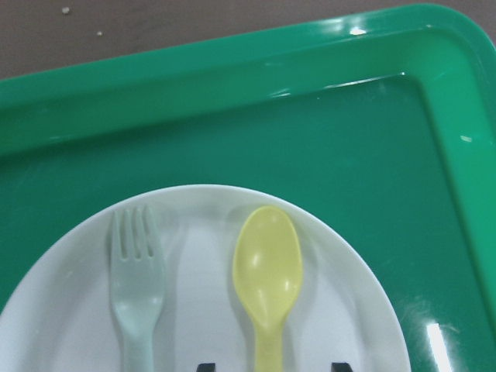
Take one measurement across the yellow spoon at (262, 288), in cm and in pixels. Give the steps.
True span ≈ 3.1 cm
Edge pixels: (235, 288), (300, 288)
Span in the image = 300 - 235 = 65 px
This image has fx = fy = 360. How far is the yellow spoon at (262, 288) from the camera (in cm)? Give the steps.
Distance from the camera = focal length · true span / span in the image = 360 · 3.1 / 65 = 17.2 cm
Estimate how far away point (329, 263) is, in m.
0.178
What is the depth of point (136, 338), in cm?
16.5
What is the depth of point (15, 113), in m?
0.163
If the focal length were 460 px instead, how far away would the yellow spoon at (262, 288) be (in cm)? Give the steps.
Distance from the camera = focal length · true span / span in the image = 460 · 3.1 / 65 = 21.9 cm
